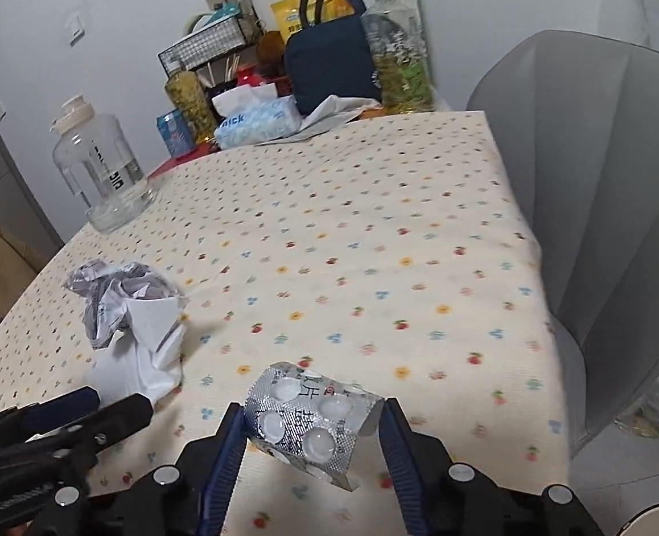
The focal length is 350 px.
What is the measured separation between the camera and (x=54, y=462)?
82mm

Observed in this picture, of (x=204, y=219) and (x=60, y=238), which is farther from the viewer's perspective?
(x=60, y=238)

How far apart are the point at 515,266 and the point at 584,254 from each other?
349 millimetres

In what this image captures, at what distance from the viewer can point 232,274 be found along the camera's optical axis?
0.884 ft

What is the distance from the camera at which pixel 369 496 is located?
0.391ft

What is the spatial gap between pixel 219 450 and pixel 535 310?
0.18 m

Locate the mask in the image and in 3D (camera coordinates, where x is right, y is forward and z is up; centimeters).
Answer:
[139, 367], at (-12.6, 20.1, -6.3)

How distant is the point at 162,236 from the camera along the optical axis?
1.246 feet

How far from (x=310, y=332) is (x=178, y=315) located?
79 mm

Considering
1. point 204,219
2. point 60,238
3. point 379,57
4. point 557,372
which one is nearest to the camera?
point 557,372

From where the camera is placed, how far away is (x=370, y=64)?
544mm

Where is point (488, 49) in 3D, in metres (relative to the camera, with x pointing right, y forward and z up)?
(0.424, 0.731, 0.600)

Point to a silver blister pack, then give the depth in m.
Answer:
(311, 425), 0.103 m

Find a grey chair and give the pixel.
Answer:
(623, 201)

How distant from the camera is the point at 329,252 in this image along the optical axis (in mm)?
259

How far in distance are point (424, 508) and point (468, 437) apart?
7.9cm

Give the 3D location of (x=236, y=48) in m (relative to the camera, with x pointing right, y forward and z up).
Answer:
(-0.225, 0.750, 0.574)

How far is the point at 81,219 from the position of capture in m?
1.38

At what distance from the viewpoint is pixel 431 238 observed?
0.788ft

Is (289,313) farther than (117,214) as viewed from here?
No

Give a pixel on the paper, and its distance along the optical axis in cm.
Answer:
(122, 297), 20.4 cm
